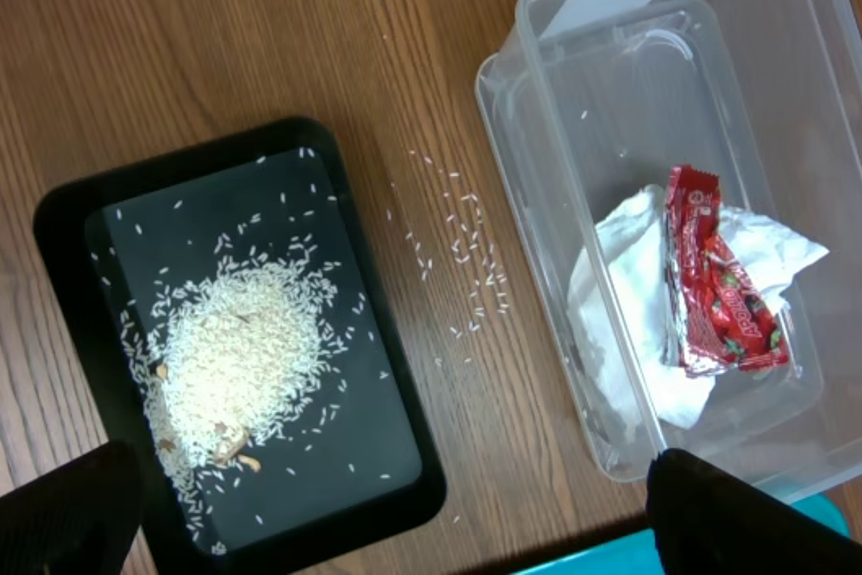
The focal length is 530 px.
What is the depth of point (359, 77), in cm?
36.7
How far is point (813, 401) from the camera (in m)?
0.400
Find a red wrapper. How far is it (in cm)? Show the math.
Pixel: (716, 274)
Edge pixels: (706, 173), (735, 367)
Apparent span = sqrt((735 - 706)**2 + (367 - 173)**2) = 196 px
Real span ~ 12.2 cm
Depth = focal length * real span / apparent span = 530 * 12.2 / 196 = 33.0 cm
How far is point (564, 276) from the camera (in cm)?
37.5
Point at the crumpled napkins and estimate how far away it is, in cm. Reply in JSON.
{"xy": [639, 282], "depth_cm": 34.9}
